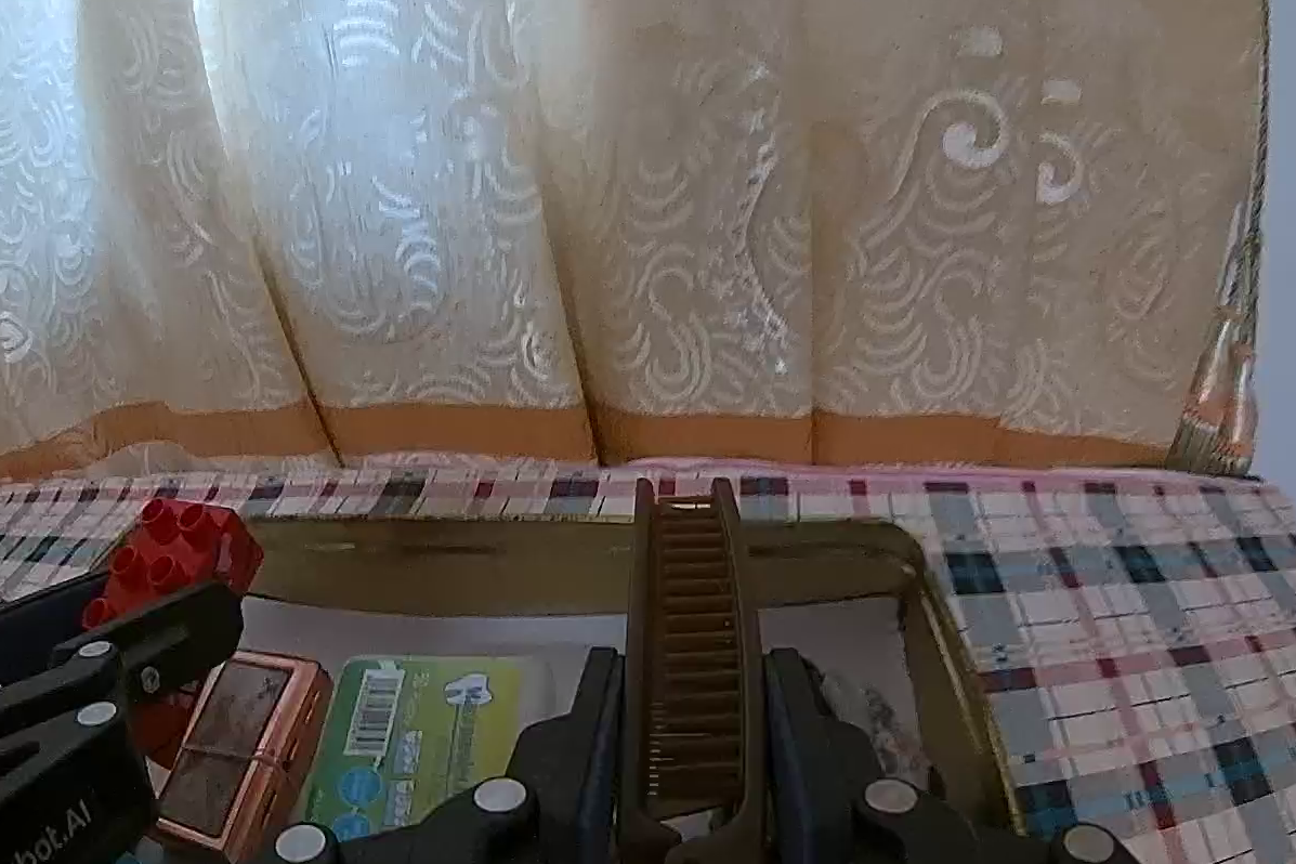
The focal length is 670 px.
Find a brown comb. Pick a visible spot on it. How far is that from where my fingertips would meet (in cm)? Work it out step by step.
Where the fingertips would meet: at (693, 680), depth ≈ 12.9 cm
Brown comb: at (694, 662), depth ≈ 11.3 cm
Forward = object depth - fingertip depth = 11.3 - 12.9 = -1.6 cm
Right of the fingertips ≈ 0.0 cm
Down from the fingertips ≈ -0.8 cm
Straight-line distance = √(forward² + right² + down²) = √((-1.6)² + 0.0² + (-0.8)²) = 1.8 cm
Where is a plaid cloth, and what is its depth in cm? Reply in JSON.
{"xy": [1194, 681], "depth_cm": 18.6}
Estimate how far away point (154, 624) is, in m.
0.099
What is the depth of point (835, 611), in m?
0.203
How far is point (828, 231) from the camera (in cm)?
23.9
